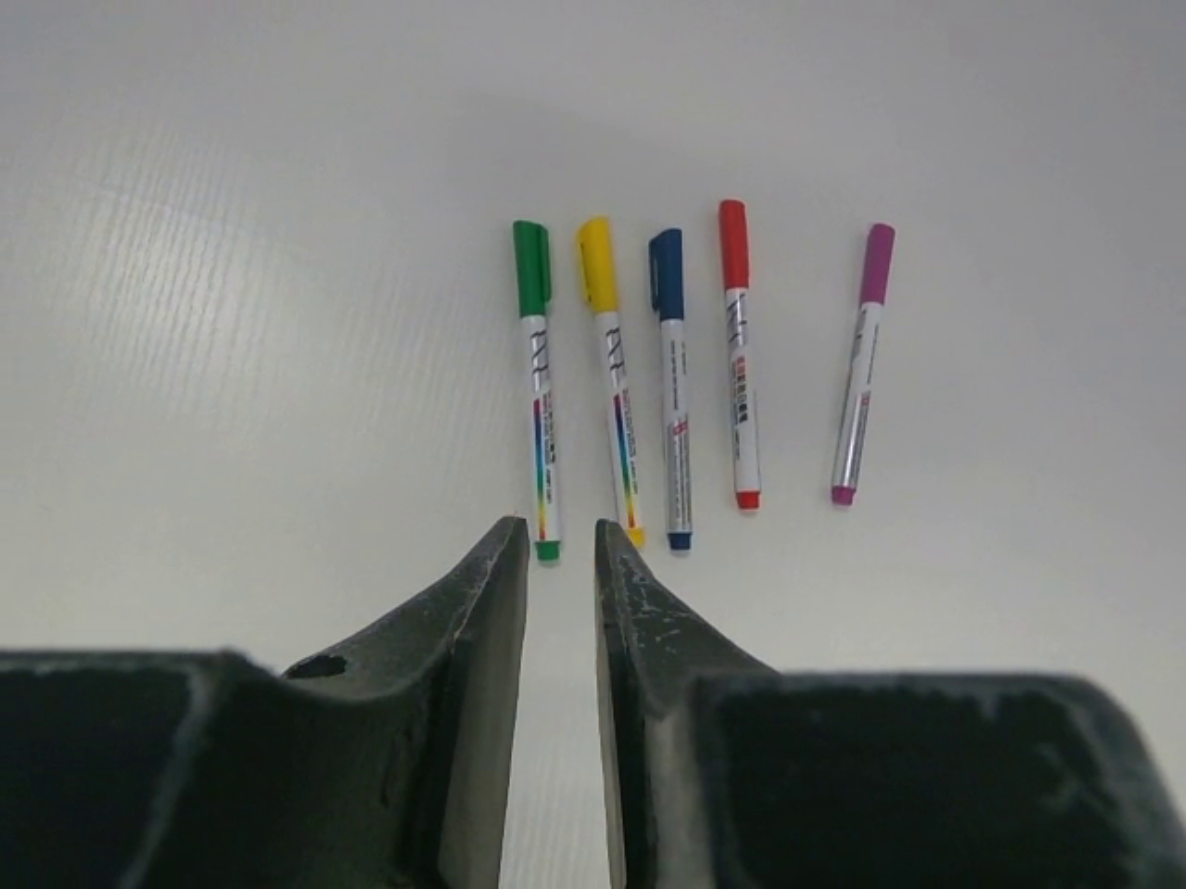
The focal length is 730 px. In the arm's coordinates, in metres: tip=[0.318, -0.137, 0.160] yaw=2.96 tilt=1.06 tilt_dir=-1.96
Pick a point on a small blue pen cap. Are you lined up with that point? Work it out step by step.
Small blue pen cap: pixel (669, 241)
Going straight down, the gripper lands at: (472, 552)
Offset right in the picture: about 0.081 m
Offset up in the picture: about 0.137 m
Picture right, in the arm's axes = (cos(yaw), sin(yaw)) = (cos(2.96), sin(2.96)) = (-0.984, 0.181)
Picture up, in the arm's axes = (-sin(yaw), cos(yaw)) = (-0.181, -0.984)
Move = offset right * picture right + offset up * picture up = 0.081 * (-0.984, 0.181) + 0.137 * (-0.181, -0.984) = (-0.105, -0.120) m
Goal = tip + move = (0.318, -0.137) + (-0.105, -0.120) = (0.213, -0.257) m
Length of the move = sqrt((-0.105)^2 + (-0.120)^2) = 0.159 m
Lined up (within 0.02 m)? 0.159 >= 0.02, so no
